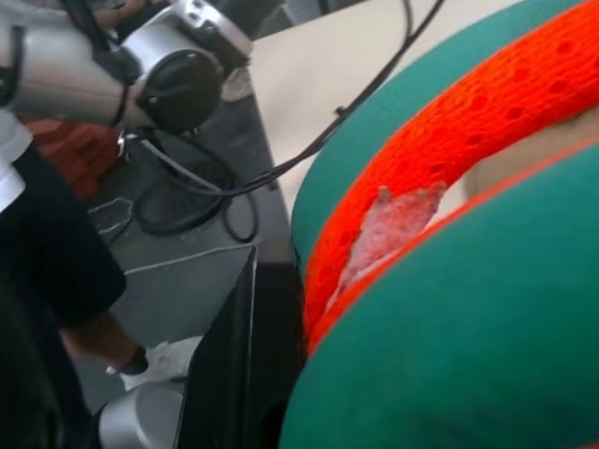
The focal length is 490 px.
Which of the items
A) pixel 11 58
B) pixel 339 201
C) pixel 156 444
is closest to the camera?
pixel 339 201

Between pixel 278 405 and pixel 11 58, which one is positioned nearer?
pixel 278 405

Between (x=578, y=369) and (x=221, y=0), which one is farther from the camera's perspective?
(x=221, y=0)

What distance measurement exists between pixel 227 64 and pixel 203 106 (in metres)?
0.037

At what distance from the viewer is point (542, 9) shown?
6.3 centimetres

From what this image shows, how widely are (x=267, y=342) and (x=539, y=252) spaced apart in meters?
0.035

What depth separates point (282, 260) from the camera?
73 millimetres

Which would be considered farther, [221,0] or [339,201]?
[221,0]

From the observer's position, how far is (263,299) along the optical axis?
68mm

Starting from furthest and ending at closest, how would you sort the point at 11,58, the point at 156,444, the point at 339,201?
the point at 156,444 → the point at 11,58 → the point at 339,201

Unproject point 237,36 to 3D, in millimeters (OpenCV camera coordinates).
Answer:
(-45, -136, 344)

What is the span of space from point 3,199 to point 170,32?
36.9cm

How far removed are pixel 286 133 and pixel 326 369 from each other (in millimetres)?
503

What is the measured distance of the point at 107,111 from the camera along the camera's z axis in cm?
31.9

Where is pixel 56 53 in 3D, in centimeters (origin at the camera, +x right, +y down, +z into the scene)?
(-14.9, -10.5, 28.7)

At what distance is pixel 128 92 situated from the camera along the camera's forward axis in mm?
318

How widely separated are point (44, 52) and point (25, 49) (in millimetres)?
11

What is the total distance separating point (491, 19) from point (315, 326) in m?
0.049

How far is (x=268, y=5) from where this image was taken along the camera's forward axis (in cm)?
34.6

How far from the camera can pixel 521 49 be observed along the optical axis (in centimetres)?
5.8

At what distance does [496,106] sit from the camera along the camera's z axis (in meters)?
0.059

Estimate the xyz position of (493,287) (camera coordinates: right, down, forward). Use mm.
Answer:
(19, 6, 50)

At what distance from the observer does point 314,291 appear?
66 mm
